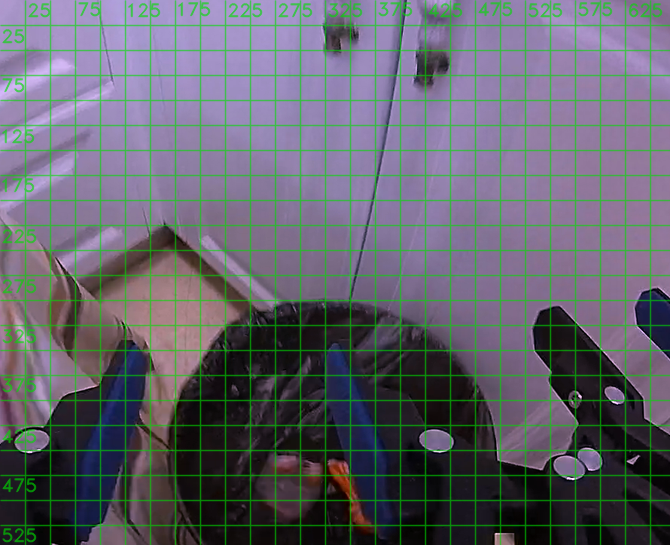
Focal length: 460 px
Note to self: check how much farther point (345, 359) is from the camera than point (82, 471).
0.045 m

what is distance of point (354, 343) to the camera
0.440 m

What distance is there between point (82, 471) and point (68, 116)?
0.602 m

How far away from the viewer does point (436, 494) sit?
0.073 m

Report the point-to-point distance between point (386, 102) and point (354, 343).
0.220 m

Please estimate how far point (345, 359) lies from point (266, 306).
0.575 m

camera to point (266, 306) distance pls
0.678 m

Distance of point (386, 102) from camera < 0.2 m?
no

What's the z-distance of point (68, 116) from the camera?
0.522 m

